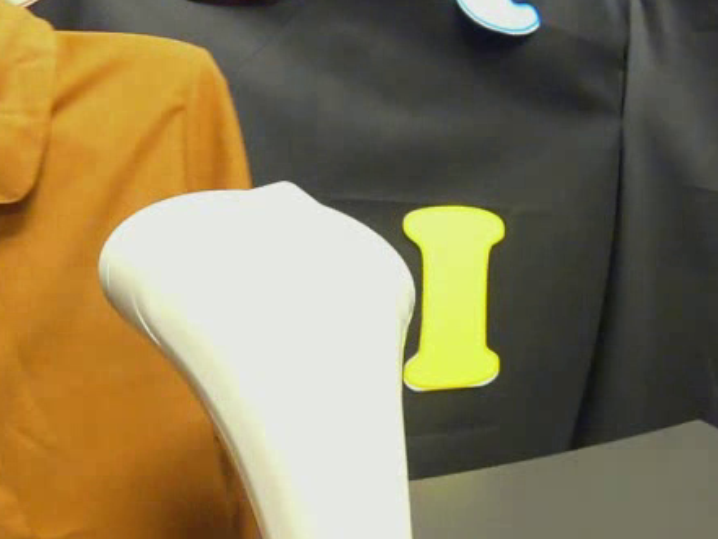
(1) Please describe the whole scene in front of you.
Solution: A glossy white object with a wide, rounded top that narrows downward fills much of the foreground. Orange-brown fabric with what looks like a collar hangs on the left, and black cloth covers the background. A yellow letter-like cutout is on the black cloth, part of a blue-edged one shows at the top, and a grey surface is at the lower right.
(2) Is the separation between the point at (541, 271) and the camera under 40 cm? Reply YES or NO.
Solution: NO.
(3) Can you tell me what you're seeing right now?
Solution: I see a smooth white object up close, with an orange-brown garment and a black cloth behind it.
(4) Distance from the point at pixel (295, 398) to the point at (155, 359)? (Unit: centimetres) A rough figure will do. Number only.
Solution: 18
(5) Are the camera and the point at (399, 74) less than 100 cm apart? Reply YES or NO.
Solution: YES.
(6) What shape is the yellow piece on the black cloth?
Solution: Like a capital letter I
